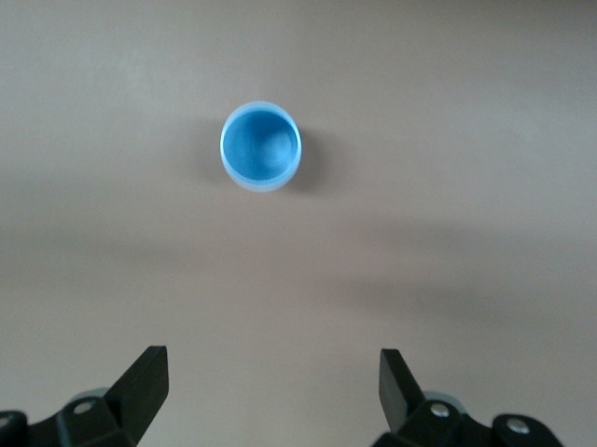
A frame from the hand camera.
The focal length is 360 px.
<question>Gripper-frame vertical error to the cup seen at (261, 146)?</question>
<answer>12.2cm up</answer>
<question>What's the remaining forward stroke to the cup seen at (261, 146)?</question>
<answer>around 29.2cm</answer>
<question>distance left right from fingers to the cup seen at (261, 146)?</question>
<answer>3.4cm left</answer>
